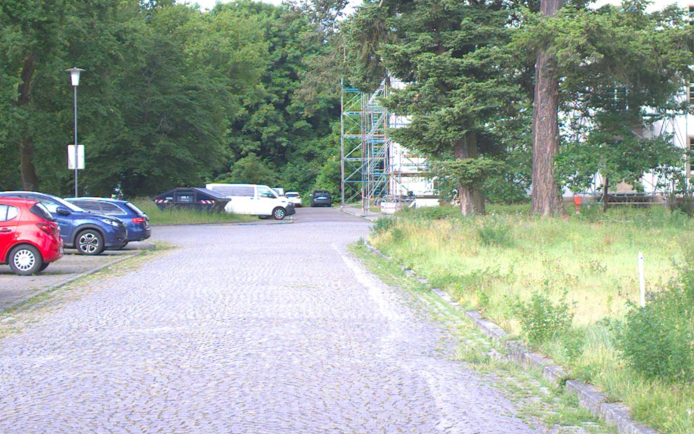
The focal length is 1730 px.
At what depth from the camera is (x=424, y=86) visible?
2183 inches

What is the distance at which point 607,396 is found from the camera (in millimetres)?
12677

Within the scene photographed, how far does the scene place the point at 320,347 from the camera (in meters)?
17.2

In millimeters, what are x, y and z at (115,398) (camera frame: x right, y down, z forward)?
(-1711, 1336, 12837)

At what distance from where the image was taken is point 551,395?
13760mm

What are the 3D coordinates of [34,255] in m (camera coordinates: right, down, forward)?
(-5.98, 0.72, 33.18)

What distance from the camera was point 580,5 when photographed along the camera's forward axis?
5756 cm

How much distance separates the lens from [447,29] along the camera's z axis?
210 ft

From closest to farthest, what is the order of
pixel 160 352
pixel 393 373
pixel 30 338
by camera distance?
pixel 393 373 < pixel 160 352 < pixel 30 338

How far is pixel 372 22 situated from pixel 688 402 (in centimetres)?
4493

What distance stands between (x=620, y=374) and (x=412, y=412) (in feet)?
6.05

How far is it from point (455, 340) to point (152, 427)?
309 inches

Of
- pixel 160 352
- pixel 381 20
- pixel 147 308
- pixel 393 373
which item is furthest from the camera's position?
pixel 381 20

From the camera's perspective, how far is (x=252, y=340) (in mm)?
17826

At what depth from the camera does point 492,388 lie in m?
13.8

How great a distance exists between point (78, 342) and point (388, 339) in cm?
327

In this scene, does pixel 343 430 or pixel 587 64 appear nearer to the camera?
pixel 343 430

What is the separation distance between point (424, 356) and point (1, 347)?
4.63m

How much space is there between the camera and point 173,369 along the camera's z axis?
15.2 metres

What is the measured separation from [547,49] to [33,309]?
30025mm

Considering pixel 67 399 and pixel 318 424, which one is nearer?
pixel 318 424

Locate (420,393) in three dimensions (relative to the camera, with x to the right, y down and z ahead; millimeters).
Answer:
(566, 1350, 13299)

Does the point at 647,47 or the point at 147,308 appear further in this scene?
the point at 647,47
